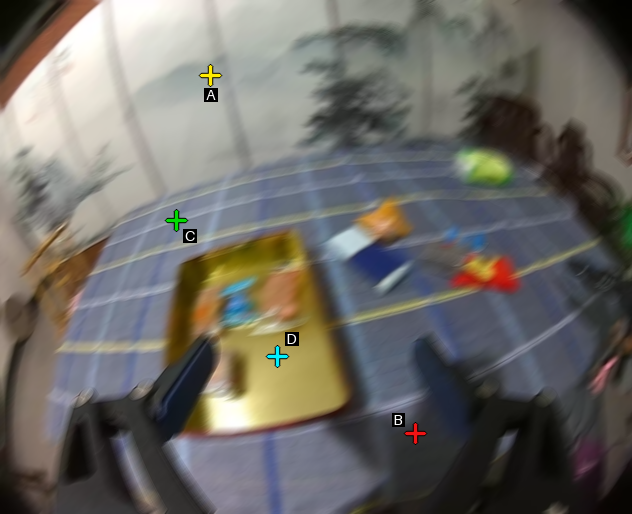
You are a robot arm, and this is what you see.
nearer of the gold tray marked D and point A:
the gold tray marked D
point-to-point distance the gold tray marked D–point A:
1.116 m
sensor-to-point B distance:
0.178 m
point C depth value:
0.496 m
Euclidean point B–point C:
0.590 m
